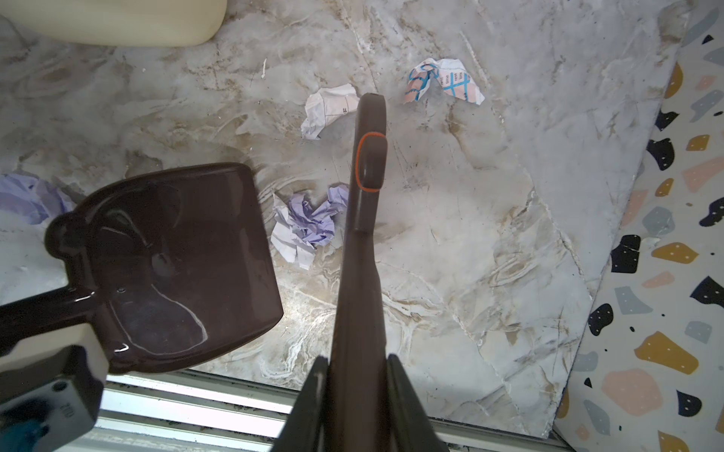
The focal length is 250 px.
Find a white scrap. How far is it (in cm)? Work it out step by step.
Location: (329, 109)
Edge pixels: (300, 126), (353, 87)
Apparent span = √((353 − 300)² + (126 − 87)²) = 66 px
Physical span ≈ 7.0 cm
Distance = focal length × physical span / apparent span = 250 × 7.0 / 66 = 26.5 cm
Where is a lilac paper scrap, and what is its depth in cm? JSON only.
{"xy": [310, 223], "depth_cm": 27.9}
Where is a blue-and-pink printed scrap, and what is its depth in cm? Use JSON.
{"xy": [442, 80], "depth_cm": 28.4}
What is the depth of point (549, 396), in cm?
35.1
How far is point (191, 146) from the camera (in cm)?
25.4
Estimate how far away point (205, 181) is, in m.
0.23
